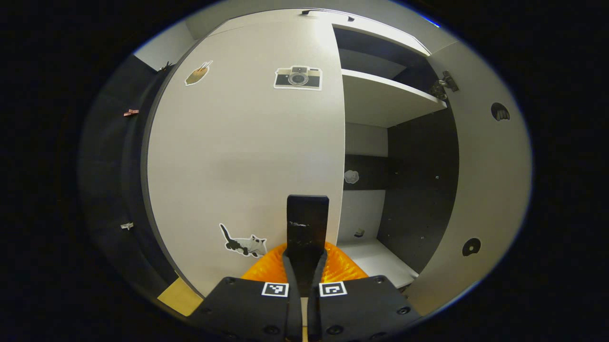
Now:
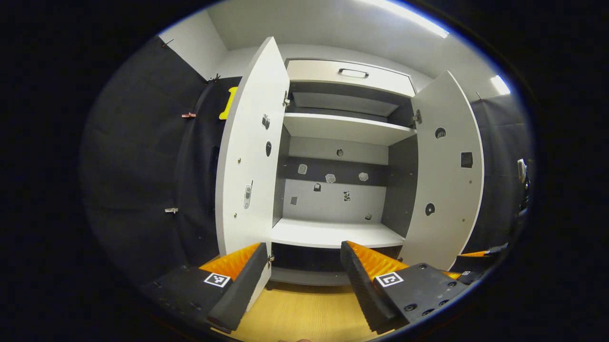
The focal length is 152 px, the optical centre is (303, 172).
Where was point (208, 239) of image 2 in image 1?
hidden
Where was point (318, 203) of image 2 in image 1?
hidden
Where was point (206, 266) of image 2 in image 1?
on the gripper
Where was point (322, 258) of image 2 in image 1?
hidden
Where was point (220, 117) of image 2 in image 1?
hidden
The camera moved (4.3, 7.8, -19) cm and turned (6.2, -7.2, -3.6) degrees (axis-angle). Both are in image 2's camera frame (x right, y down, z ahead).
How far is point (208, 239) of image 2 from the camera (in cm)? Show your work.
Match in image 1: hidden, so can't triangulate
Estimated depth ≈ 74.8 cm
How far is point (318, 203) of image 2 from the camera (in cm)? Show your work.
Match in image 1: hidden, so can't triangulate
Estimated depth ≈ 63.9 cm
